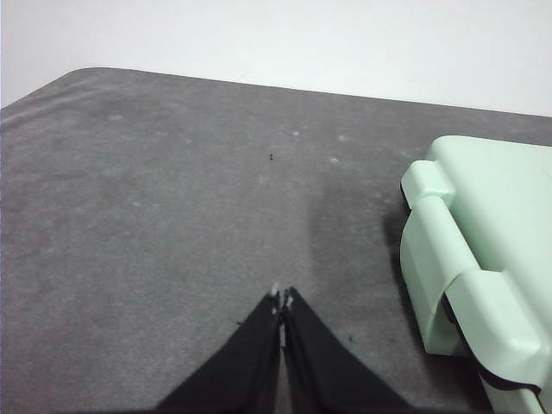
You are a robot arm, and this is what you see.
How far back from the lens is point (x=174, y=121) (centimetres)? 52.0cm
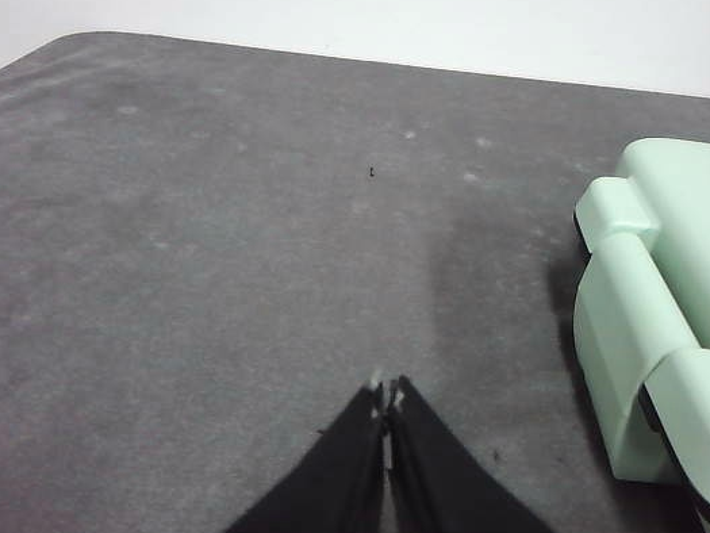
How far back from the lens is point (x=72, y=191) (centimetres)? 40.4cm
